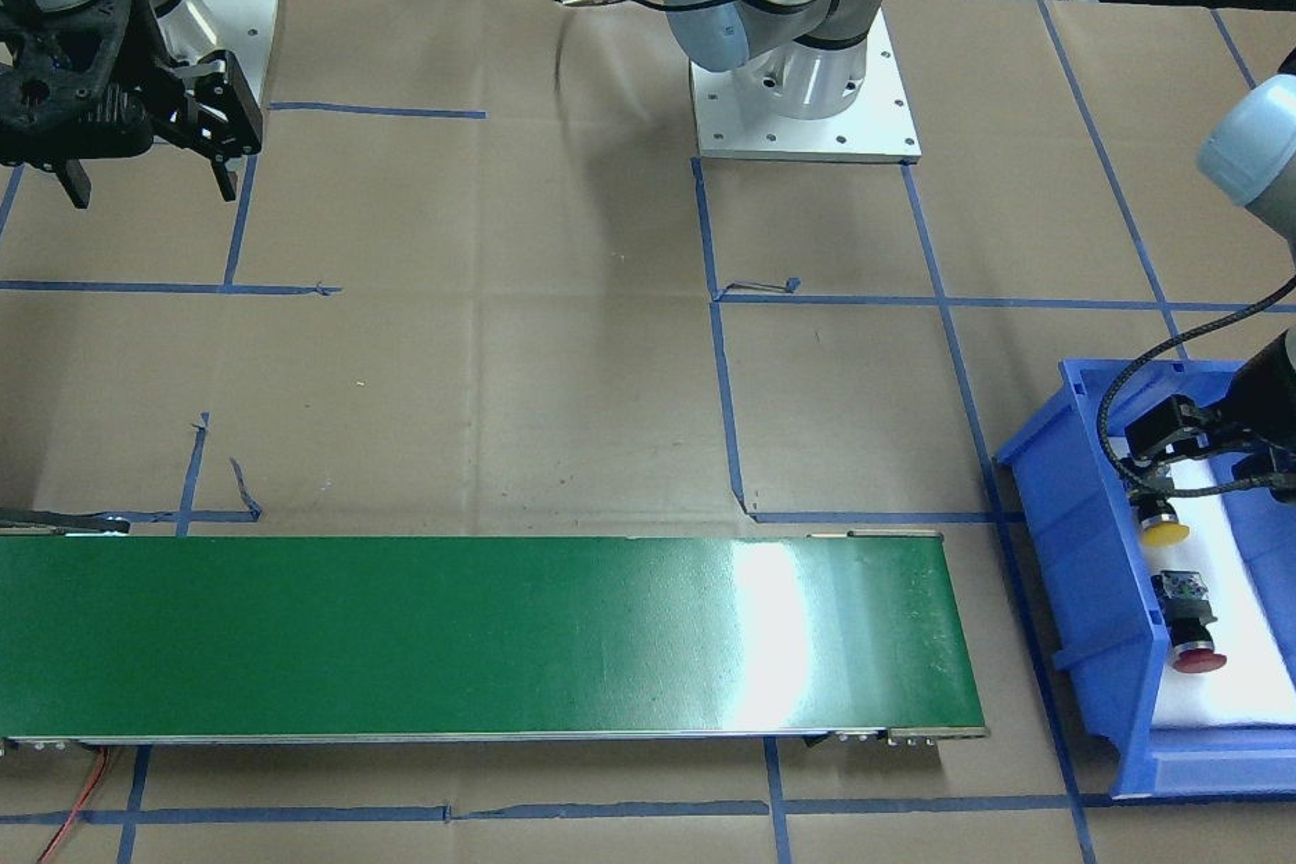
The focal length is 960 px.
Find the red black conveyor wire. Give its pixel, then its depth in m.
(101, 755), 0.732 m
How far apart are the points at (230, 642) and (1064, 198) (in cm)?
97.9
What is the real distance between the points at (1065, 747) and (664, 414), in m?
0.428
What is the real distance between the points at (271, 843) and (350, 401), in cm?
37.6
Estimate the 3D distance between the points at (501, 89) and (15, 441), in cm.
62.6
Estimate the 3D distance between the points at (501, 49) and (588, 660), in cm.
73.8
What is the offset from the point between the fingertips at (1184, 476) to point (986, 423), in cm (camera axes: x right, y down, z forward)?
-9.8, -3.6, 14.0
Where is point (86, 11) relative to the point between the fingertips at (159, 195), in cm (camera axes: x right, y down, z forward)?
3.1, -5.8, -16.3
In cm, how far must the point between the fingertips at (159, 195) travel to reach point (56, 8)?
18.4
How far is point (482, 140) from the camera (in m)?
1.078
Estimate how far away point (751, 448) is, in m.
0.902
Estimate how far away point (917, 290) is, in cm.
100.0
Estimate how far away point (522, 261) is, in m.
0.995
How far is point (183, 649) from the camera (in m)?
0.719
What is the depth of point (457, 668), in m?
0.721
